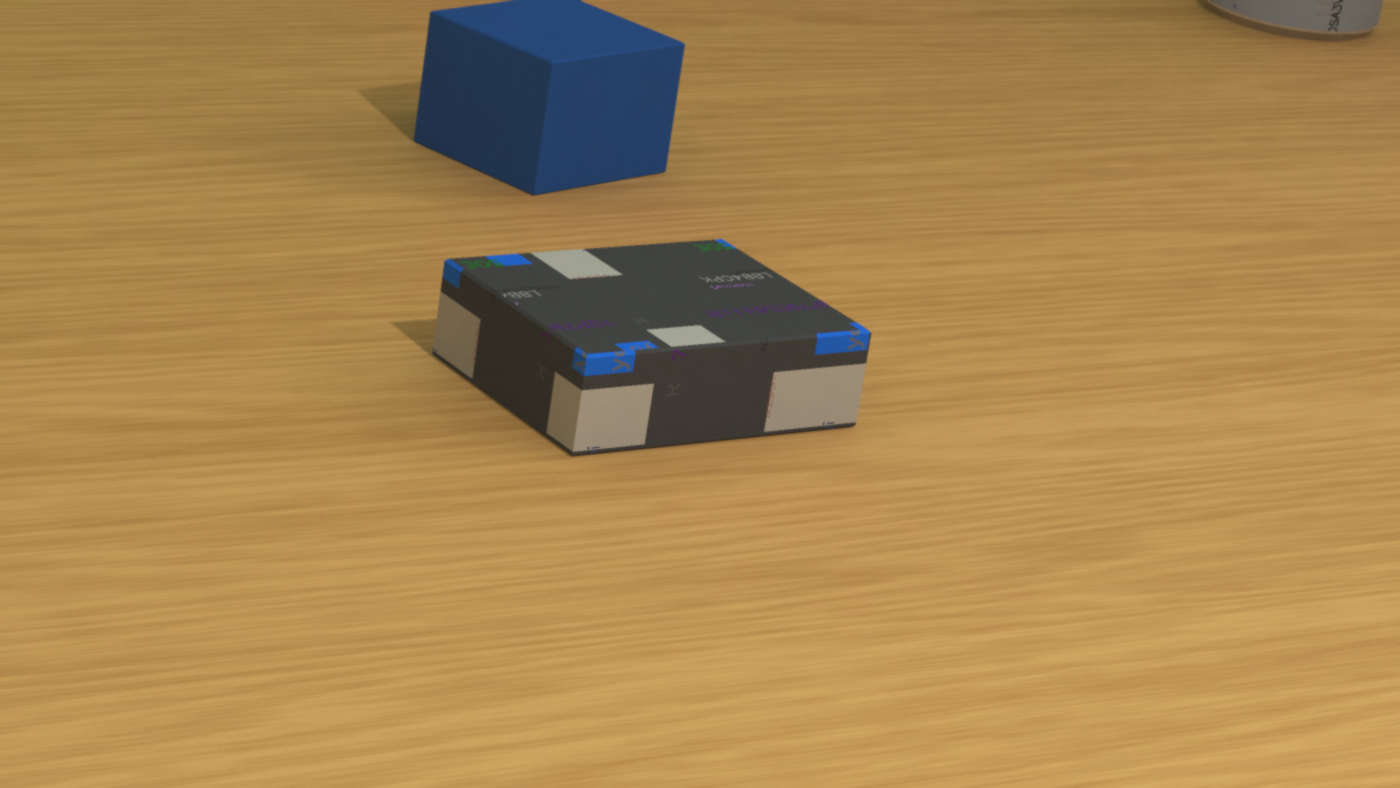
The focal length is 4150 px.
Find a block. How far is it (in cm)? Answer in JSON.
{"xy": [548, 93], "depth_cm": 118.6}
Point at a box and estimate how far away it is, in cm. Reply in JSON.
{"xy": [649, 345], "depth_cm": 101.5}
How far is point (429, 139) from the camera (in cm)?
122.3
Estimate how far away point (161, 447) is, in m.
0.979
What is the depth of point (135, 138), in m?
1.193
